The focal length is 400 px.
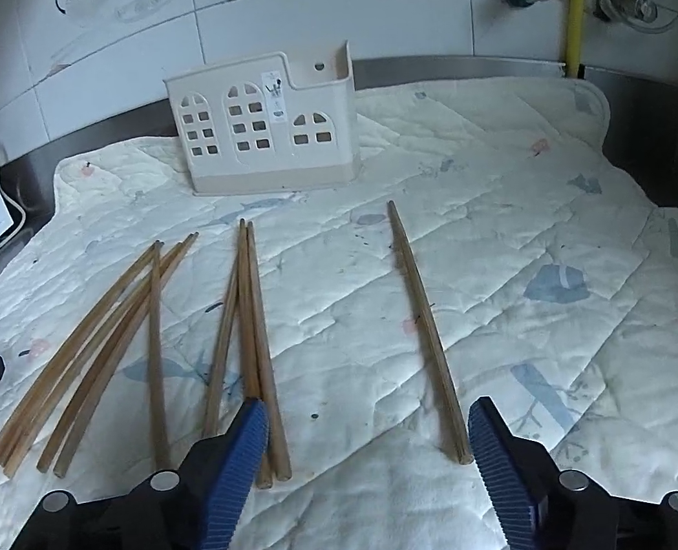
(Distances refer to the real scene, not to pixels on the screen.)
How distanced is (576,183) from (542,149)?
8.7cm

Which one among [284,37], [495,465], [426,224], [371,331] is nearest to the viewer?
[495,465]

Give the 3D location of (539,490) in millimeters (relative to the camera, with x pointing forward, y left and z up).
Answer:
(65, -41, -44)

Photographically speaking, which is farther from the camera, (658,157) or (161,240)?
(658,157)

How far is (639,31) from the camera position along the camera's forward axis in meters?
0.295

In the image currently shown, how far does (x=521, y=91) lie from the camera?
1.256ft

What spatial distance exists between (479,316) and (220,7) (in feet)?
1.510

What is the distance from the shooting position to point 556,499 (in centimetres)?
6.2

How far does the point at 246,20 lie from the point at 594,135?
0.444m

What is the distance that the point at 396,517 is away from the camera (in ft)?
0.430

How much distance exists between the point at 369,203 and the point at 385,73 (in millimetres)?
185

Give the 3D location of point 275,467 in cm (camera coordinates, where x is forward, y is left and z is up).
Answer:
(15.3, 2.8, -8.1)

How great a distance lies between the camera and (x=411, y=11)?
0.381 m

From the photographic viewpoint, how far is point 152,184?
1.624ft

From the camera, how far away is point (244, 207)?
37.7cm

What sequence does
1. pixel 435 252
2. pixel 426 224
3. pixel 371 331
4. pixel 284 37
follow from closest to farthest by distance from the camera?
1. pixel 371 331
2. pixel 435 252
3. pixel 426 224
4. pixel 284 37

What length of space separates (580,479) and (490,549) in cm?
7.3

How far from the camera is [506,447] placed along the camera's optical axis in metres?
0.082

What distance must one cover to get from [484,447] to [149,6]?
580 mm

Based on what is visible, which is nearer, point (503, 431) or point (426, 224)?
point (503, 431)

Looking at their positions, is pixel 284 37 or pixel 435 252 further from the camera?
pixel 284 37

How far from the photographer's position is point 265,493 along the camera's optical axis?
0.486ft

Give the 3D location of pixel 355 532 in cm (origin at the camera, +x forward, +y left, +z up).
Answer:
(12.8, -0.5, -9.8)
